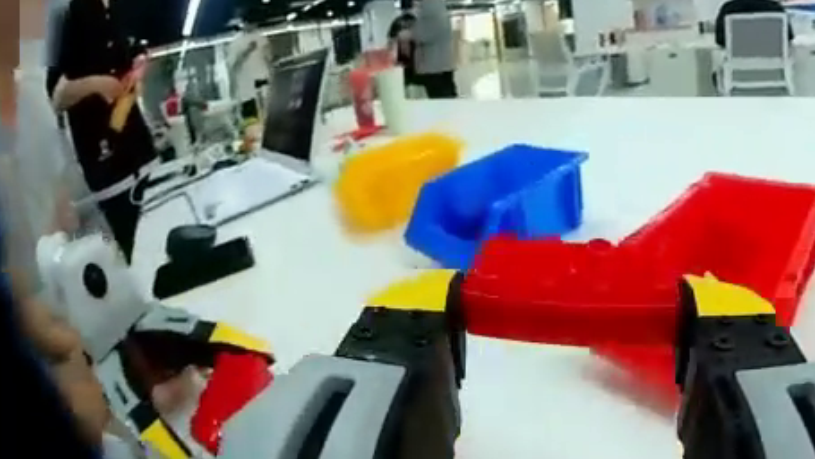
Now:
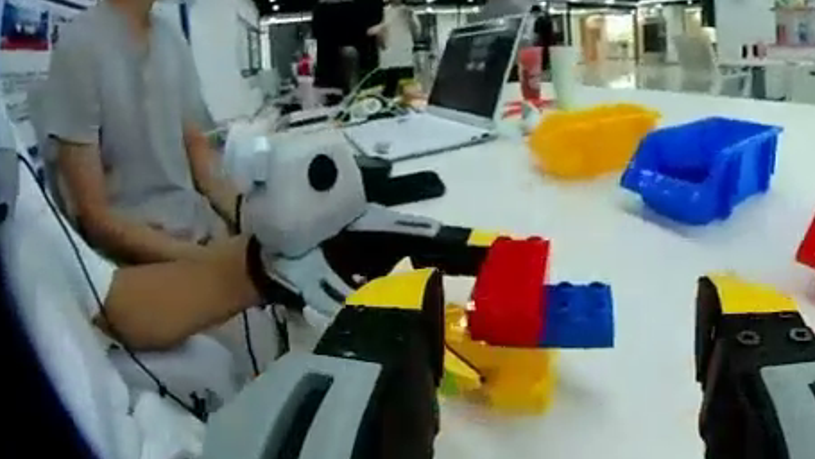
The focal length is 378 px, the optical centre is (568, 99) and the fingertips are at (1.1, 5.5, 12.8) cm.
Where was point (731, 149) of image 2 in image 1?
[507, 201]
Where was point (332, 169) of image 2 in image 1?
[102, 276]
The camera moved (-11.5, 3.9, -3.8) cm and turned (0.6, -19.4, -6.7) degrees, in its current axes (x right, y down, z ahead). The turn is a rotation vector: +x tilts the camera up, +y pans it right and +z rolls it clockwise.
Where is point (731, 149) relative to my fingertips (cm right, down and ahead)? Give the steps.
Same point in image 1: (507, 201)
Lens distortion: too large to triangulate
Estimated depth ≈ 33.7 cm
Right of the camera ≈ 15.7 cm
Down from the camera ≈ 4.8 cm
Offset = (right, down, depth) - fingertips = (15.7, 4.8, 33.7) - (1.1, 5.5, 12.8) = (14.6, -0.7, 20.9) cm
Is that point where the fingertips would close? no
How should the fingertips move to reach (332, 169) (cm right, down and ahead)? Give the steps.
Same point in image 1: (102, 276)
Lens distortion: too large to triangulate
Estimated depth ≈ 19.1 cm
Right of the camera ≈ -14.1 cm
Down from the camera ≈ 4.2 cm
Offset = (right, down, depth) - fingertips = (-14.1, 4.2, 19.1) - (1.1, 5.5, 12.8) = (-15.2, -1.3, 6.3) cm
Is that point where the fingertips would close? no
